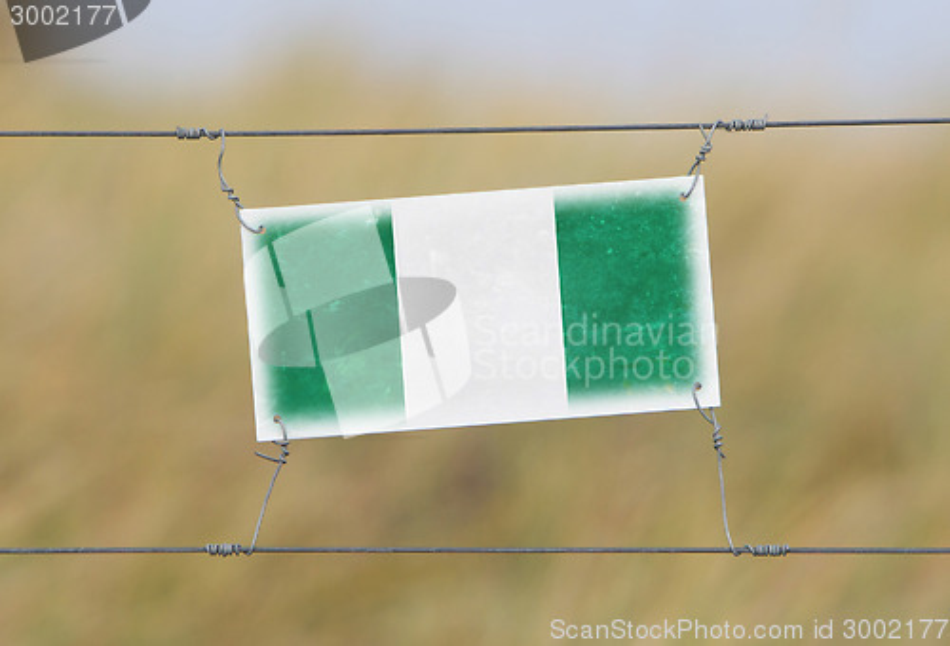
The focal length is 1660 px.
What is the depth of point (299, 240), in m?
0.840
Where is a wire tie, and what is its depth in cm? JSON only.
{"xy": [274, 479], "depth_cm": 84.9}
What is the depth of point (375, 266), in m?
0.840
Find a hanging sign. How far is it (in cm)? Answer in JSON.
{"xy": [477, 310], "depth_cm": 83.6}
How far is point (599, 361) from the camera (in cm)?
83.5
